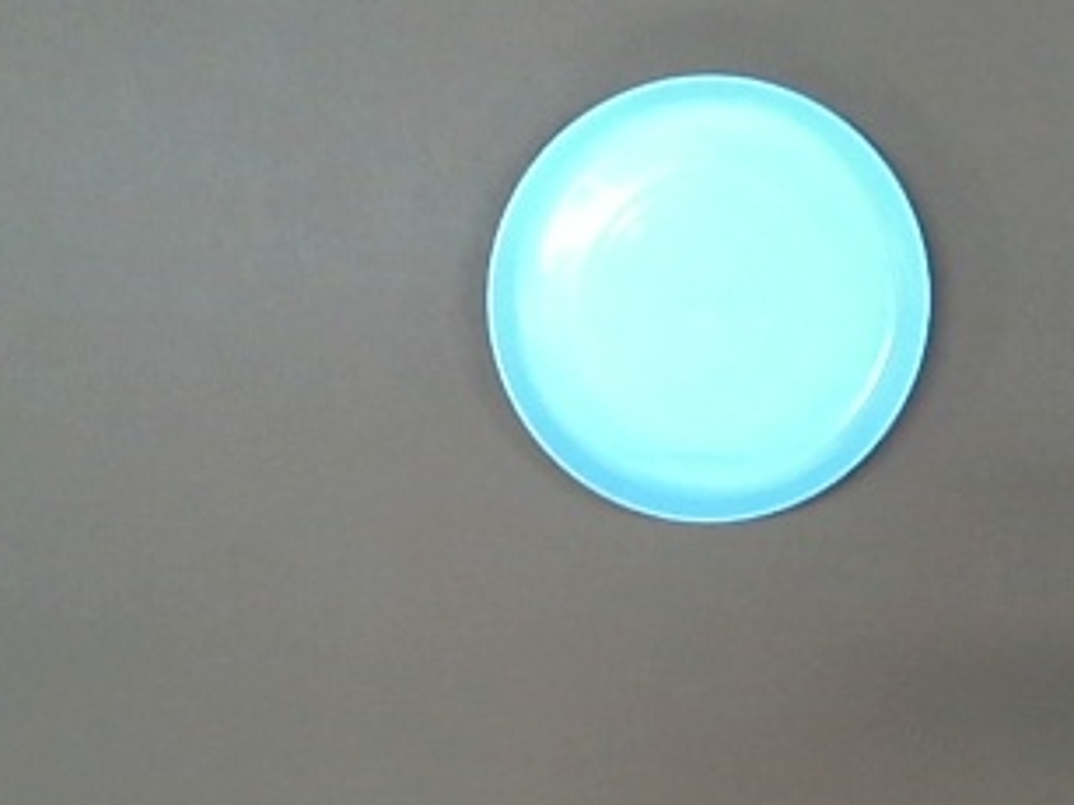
the light blue plate breadth:
18 cm
